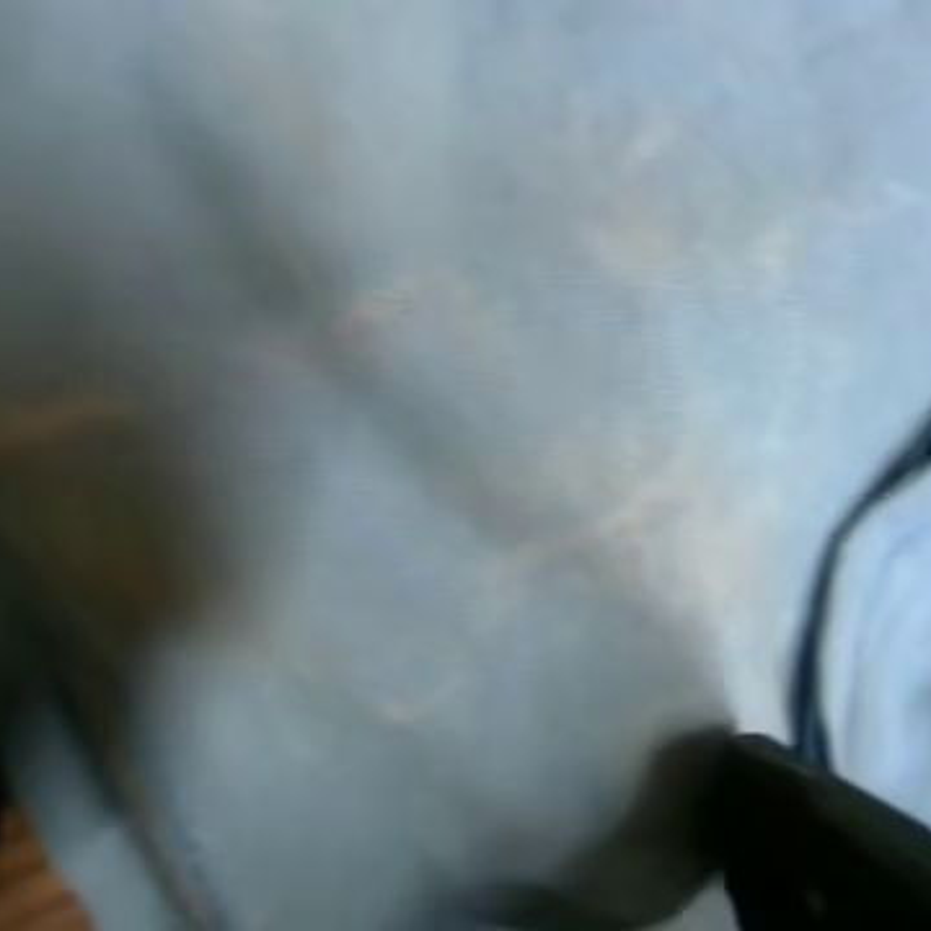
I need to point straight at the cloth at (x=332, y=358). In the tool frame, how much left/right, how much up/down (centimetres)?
left by 0.1 / up by 4.3

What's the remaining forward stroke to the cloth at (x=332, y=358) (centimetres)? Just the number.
1.4

